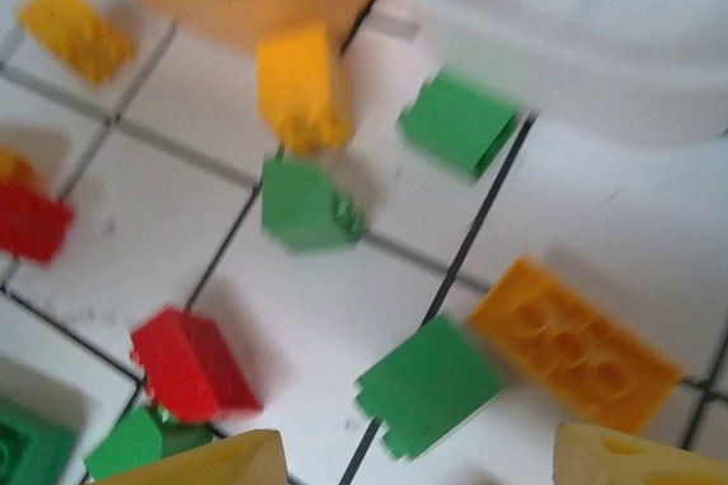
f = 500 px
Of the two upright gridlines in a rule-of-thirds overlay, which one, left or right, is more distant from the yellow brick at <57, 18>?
right

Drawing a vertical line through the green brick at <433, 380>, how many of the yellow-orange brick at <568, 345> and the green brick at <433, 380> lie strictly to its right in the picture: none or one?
one

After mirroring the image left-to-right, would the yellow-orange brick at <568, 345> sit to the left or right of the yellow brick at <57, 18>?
left

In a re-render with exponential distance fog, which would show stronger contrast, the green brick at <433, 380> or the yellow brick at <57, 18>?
the green brick

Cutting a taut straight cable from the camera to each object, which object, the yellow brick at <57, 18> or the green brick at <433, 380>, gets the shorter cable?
the green brick

